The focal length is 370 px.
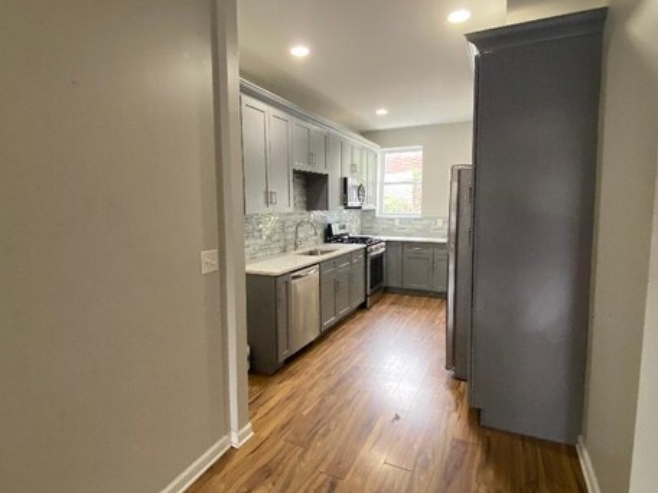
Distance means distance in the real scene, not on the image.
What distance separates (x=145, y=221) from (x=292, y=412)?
1.68 m

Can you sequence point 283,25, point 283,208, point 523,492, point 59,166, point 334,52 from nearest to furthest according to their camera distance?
point 59,166 → point 523,492 → point 283,25 → point 334,52 → point 283,208

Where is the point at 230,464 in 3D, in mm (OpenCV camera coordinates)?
(-557, 1213, 2020)

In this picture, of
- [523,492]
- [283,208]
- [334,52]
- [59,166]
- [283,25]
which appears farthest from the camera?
[283,208]

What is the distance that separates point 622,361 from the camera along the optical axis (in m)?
1.53

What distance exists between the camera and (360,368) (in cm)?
324

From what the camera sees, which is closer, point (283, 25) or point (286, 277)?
point (283, 25)

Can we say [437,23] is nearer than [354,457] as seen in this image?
No

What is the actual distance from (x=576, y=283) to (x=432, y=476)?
132cm

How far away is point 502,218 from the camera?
222cm

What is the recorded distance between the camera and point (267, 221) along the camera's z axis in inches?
155

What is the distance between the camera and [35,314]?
1.20 meters

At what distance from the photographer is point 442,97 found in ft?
14.5

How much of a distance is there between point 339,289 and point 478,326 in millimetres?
2011

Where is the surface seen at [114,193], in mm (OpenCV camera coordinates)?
(-873, -214, 1437)

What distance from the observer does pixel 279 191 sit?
352 centimetres

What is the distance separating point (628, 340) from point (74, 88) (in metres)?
2.29

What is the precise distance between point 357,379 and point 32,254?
245cm

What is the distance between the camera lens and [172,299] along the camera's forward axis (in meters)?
1.73

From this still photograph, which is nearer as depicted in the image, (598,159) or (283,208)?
(598,159)

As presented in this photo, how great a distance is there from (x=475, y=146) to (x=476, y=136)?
2.3 inches

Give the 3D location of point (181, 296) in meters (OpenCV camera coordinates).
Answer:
(-0.74, 0.25, 1.78)

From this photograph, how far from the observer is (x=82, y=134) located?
4.32ft
